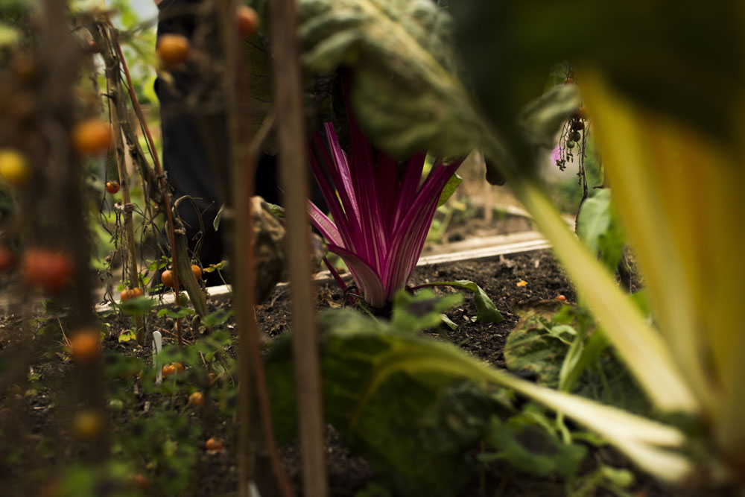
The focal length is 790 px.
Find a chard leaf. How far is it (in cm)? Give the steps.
Position in the image: (427, 393)
Edges: (269, 375), (689, 464)
Apparent size = sqrt((689 - 269)^2 + (464 - 375)^2) = 429 px
Physical size ≈ 32.6 cm
Distance = focal length * physical size / apparent size = 790 * 32.6 / 429 = 60.0 cm
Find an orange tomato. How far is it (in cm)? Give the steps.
Position in the image: (47, 269)
Edges: (22, 262), (71, 275)
Apparent size = sqrt((71 - 22)^2 + (275 - 262)^2) = 51 px
Physical size ≈ 3.2 cm
Distance = focal length * physical size / apparent size = 790 * 3.2 / 51 = 49.6 cm
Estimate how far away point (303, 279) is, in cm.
52.6
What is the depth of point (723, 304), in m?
0.53
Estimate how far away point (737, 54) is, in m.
0.45
